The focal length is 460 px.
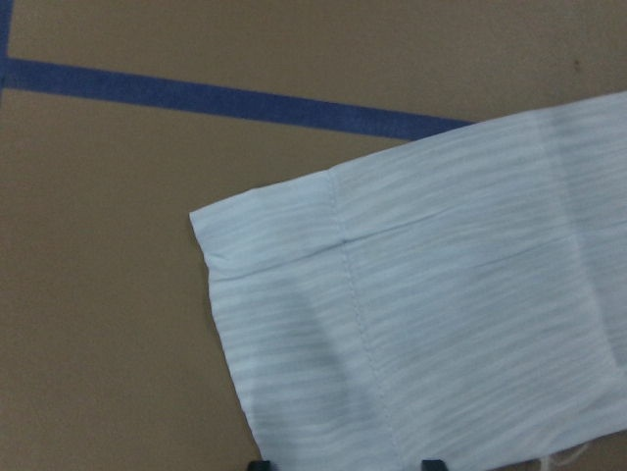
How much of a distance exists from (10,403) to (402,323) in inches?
5.04

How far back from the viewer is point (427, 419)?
0.515 feet

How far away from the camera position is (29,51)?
14.5 cm

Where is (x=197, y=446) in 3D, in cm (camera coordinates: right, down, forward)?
(-3.8, 6.8, 14.9)

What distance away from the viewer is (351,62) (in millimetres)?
161

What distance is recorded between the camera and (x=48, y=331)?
5.65 inches

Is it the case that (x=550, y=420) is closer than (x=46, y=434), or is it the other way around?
(x=46, y=434)

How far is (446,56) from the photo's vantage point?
0.17 metres

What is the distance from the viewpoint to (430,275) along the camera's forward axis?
159 mm

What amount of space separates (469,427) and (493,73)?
0.13 meters

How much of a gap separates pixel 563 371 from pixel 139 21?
19.2cm

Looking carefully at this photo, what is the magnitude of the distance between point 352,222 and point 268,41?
0.224 ft

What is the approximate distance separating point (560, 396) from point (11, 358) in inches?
7.36

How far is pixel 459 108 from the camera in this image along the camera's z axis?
0.17 metres

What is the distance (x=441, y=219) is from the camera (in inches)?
6.34

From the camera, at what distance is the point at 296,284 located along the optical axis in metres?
0.15

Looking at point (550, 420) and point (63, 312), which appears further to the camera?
point (550, 420)

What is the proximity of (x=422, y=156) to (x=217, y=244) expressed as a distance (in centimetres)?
7.8

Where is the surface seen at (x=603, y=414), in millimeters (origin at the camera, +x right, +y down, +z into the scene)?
(107, 65, 168)

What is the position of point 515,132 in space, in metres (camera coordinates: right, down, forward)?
(0.074, -0.039, 0.167)
